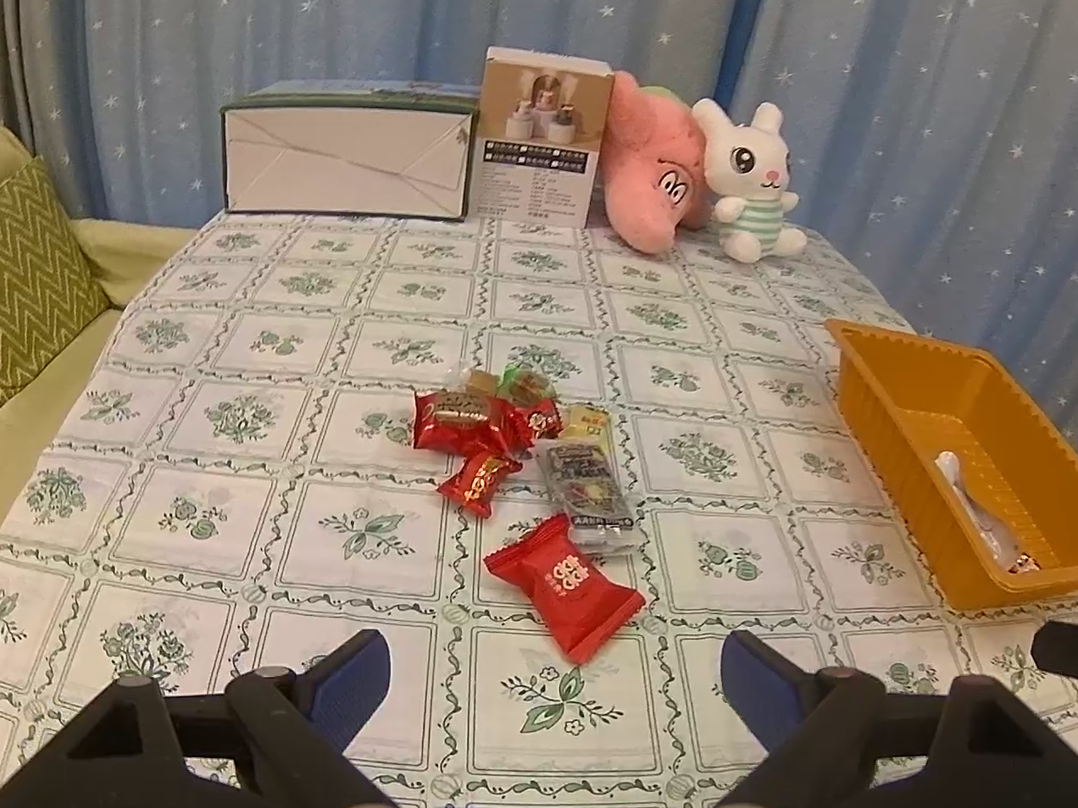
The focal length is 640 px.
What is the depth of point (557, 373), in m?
0.46
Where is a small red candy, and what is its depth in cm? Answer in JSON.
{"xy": [480, 480], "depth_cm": 35.1}
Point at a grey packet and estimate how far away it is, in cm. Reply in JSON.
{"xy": [586, 491], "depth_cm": 34.8}
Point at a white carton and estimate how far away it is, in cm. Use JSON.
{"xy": [349, 150], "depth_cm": 56.7}
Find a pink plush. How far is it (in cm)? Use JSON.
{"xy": [650, 175], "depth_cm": 63.2}
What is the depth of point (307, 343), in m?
0.44
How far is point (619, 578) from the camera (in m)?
0.34
